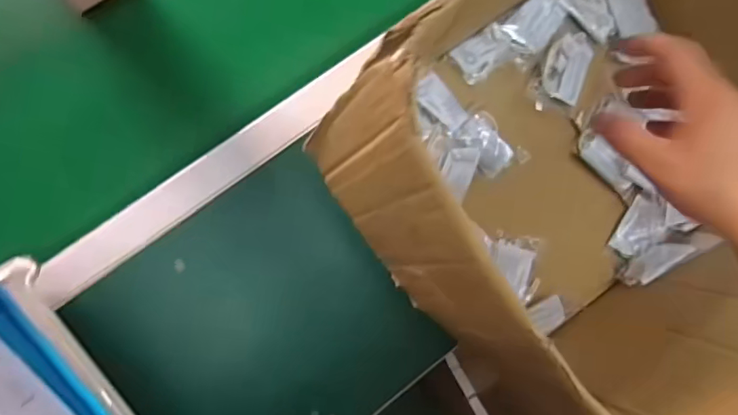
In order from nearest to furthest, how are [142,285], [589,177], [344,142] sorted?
[344,142] → [142,285] → [589,177]

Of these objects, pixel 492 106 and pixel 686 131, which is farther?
pixel 492 106

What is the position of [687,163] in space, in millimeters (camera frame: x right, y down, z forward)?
(188, -26, 300)

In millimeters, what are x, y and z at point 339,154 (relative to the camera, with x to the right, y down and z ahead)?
(-23, -42, 404)

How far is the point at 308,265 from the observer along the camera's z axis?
0.604 metres

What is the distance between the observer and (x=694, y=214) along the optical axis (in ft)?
0.989

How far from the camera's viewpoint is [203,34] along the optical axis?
588mm

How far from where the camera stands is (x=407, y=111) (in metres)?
0.300

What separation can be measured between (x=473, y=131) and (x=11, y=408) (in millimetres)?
483

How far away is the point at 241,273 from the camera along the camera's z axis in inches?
23.29

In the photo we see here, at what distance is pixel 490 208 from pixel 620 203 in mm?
152

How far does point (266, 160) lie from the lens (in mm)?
573

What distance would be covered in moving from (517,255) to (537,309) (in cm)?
6.3

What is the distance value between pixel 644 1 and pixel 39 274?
28.58 inches

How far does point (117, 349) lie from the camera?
531 mm

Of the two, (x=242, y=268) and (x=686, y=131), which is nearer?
(x=686, y=131)

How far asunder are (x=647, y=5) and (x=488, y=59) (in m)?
0.212

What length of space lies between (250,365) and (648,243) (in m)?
0.488

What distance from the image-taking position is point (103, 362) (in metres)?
0.524

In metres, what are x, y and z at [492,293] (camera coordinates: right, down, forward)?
(0.077, 0.054, 0.317)

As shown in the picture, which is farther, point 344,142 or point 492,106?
point 492,106

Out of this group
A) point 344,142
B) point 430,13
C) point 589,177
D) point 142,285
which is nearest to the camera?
point 430,13

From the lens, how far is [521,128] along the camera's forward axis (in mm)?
599
